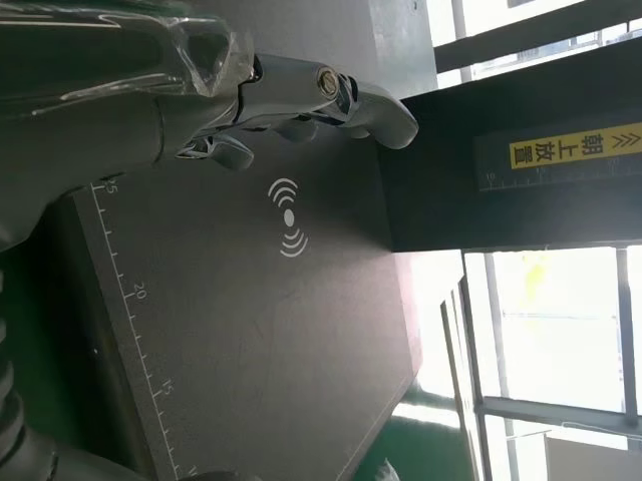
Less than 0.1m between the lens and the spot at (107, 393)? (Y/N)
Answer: N.
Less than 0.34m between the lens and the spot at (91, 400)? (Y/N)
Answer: Y.
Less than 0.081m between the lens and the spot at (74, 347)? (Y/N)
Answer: N.
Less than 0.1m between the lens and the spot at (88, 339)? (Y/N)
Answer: N.
